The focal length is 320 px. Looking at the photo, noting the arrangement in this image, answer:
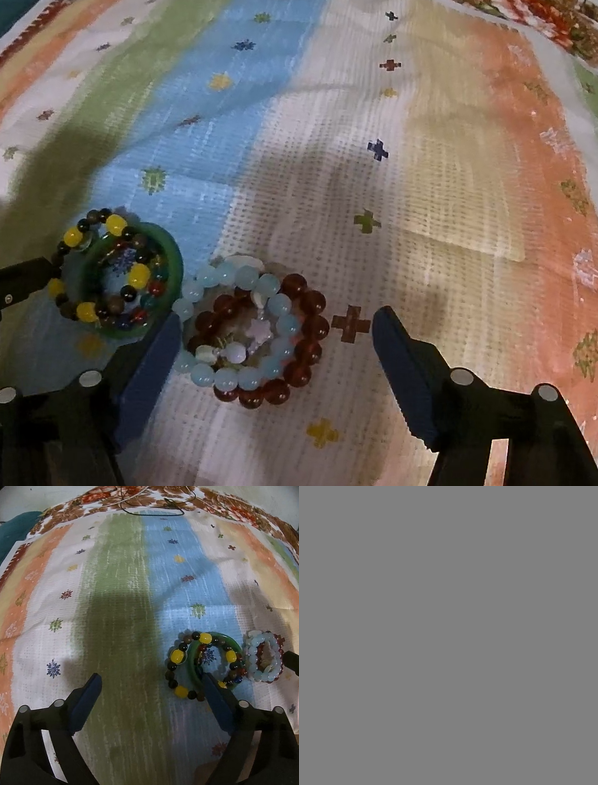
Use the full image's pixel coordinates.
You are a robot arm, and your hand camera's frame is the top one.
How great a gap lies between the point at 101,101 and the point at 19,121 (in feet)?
0.393

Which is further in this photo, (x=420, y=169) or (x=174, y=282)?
(x=420, y=169)

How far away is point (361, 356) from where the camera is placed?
0.154 meters

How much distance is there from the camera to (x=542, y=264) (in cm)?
17.5

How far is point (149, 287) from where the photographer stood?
0.161 metres

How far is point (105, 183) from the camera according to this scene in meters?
0.200

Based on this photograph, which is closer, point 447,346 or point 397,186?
point 447,346

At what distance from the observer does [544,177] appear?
0.683 ft

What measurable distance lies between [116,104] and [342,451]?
311mm

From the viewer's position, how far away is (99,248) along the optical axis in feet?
0.593

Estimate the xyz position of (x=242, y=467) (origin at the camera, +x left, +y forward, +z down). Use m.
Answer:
(0.026, 0.130, 0.112)

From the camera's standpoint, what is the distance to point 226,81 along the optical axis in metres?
0.244

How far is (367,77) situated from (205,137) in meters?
0.143

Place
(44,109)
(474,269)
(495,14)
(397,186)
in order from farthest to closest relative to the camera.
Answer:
1. (495,14)
2. (44,109)
3. (397,186)
4. (474,269)

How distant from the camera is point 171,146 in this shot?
0.209m

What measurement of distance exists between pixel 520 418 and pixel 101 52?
44.9 cm

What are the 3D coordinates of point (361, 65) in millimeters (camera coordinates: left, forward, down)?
(-58, 253, -158)
